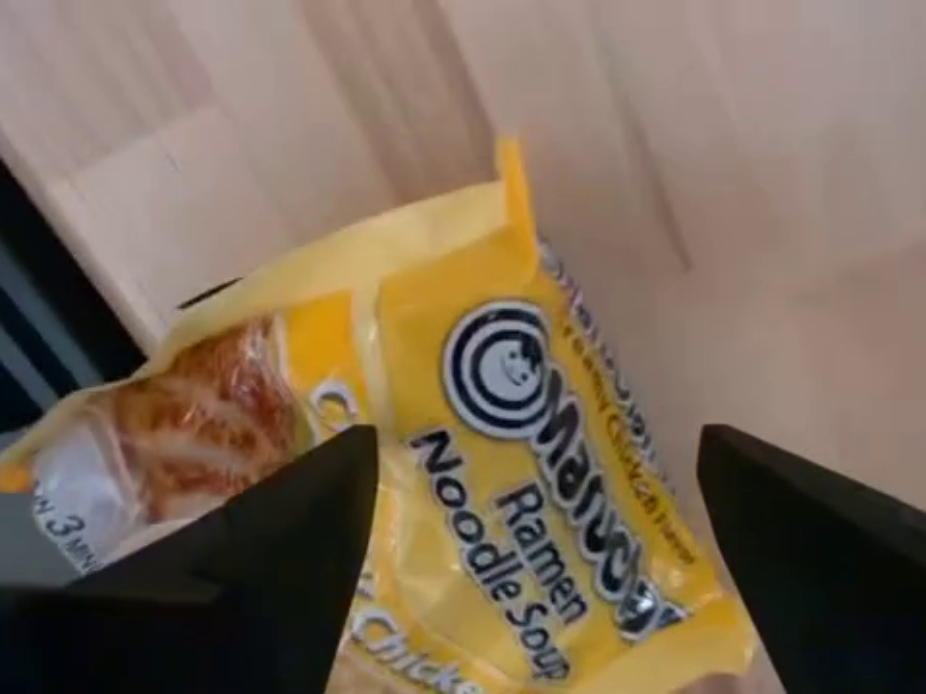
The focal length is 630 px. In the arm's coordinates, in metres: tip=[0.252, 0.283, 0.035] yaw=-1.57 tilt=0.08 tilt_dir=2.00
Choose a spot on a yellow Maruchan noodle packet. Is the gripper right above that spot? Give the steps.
Yellow Maruchan noodle packet: pixel (519, 453)
Going straight down, the gripper lands at: (552, 443)
Offset right in the picture ≈ -0.006 m
Offset up in the picture ≈ -0.001 m
Picture right, in the arm's axes = (cos(yaw), sin(yaw)) = (cos(-1.57), sin(-1.57)) = (0.001, -1.000)
Picture up, in the arm's axes = (-sin(yaw), cos(yaw)) = (1.000, 0.001)
Move = offset right × picture right + offset up × picture up = -0.006 × (0.001, -1.000) + (-0.001) × (1.000, 0.001) = (-0.001, 0.006) m
New position = tip + move = (0.252, 0.283) + (-0.001, 0.006) = (0.251, 0.289) m
Length of the move = √((-0.001)² + 0.006²) = 0.006 m
Lined up (within 0.02 m)? 0.006 < 0.02, so yes
